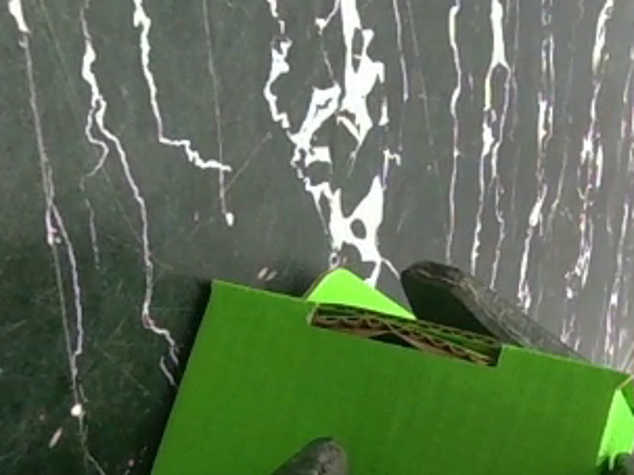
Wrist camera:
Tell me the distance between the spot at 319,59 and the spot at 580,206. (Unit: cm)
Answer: 27.9 cm
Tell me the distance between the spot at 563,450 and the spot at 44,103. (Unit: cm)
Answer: 9.0 cm
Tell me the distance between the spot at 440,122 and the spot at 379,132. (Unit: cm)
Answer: 4.1 cm
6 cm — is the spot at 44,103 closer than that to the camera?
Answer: no
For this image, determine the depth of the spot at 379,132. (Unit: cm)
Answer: 23.0 cm
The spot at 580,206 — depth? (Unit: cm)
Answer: 44.5 cm
